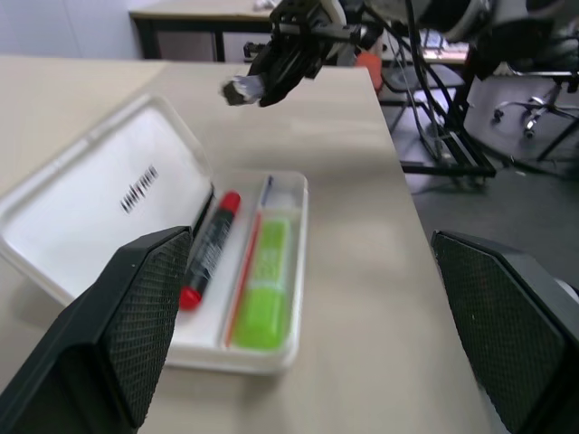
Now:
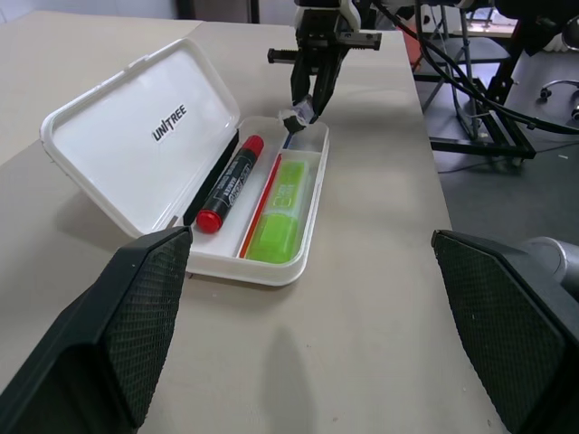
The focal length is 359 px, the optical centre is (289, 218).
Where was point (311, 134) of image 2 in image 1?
[289, 186]
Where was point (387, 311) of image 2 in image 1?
[389, 392]
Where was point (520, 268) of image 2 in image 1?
on the gripper
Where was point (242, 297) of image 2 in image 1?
[230, 387]
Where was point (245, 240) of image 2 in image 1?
[229, 322]
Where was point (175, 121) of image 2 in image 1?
[146, 187]
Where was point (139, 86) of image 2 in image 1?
[104, 155]
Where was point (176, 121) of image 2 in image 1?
[148, 187]
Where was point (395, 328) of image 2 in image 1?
[400, 413]
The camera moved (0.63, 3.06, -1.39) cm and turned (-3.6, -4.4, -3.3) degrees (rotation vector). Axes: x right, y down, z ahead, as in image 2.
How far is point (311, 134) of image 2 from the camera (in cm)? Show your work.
Same point in image 1: (289, 186)
Lens distortion: small
Without the rotation = (289, 186) rotated by (3.6, 4.4, 3.3) degrees = (319, 164)
Disparity in y = 164 - 134 = 30 px
Pixels from centre = 164 - 218 = -54 px
Depth = (focal length * move down - pixels from centre * move ahead) / disparity = (359 * 3.06 - (-54) * (-1.39)) / 30 = (1098.54 - 75.06) / 30 = 1023.48 / 30 = 34.1 cm
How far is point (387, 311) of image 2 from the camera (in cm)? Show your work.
Same point in image 1: (389, 392)
Lens distortion: small
Without the rotation = (389, 392) rotated by (3.6, 4.4, 3.3) degrees = (406, 375)
Disparity in y = 375 - 311 = 64 px
Pixels from centre = 375 - 218 = 157 px
Depth = (focal length * move down - pixels from centre * move ahead) / disparity = (359 * 3.06 - 157 * (-1.39)) / 64 = (1098.54 - (-218.23)) / 64 = 1316.77 / 64 = 20.6 cm
